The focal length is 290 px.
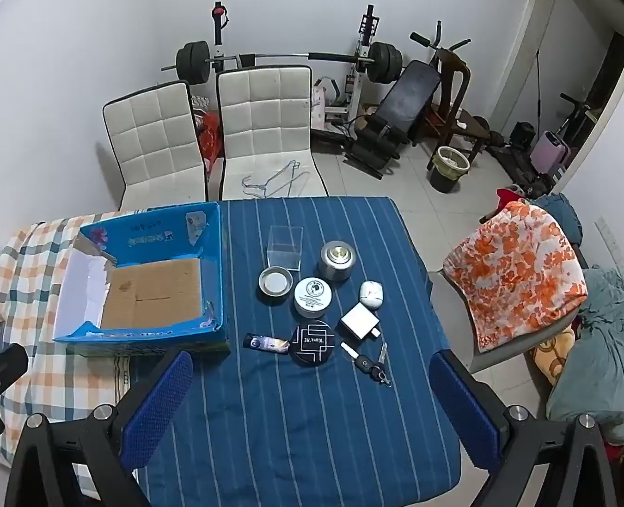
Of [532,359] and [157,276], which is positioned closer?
[157,276]

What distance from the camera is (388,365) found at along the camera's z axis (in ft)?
1.53

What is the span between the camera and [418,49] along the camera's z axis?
1730mm

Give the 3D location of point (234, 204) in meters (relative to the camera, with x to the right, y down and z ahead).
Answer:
(-0.182, -0.115, 0.645)

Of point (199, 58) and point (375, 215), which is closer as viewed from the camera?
point (375, 215)

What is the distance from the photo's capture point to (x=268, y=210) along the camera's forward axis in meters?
0.64

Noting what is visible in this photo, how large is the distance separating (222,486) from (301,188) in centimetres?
101.2

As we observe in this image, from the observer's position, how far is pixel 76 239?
1.439 feet

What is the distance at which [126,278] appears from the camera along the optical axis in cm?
51.2

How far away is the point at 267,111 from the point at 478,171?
1.90 metres

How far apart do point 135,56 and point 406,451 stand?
6.942 ft

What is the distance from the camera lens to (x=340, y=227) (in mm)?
632

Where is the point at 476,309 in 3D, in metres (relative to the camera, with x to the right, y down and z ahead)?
(0.539, 0.177, 0.807)

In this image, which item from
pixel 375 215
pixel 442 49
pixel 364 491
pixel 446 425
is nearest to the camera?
pixel 364 491

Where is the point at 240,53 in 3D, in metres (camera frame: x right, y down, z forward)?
(-0.515, -1.481, 1.671)

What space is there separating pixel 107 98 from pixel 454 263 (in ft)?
5.64

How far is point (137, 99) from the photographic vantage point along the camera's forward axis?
2.841ft

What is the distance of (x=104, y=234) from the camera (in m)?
0.48

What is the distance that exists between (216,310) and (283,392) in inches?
6.80

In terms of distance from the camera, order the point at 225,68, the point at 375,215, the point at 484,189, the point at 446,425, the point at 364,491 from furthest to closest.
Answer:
the point at 484,189
the point at 225,68
the point at 375,215
the point at 446,425
the point at 364,491

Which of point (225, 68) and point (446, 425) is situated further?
point (225, 68)

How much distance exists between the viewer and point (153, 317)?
18.63 inches

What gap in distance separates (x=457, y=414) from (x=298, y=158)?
48.94 inches
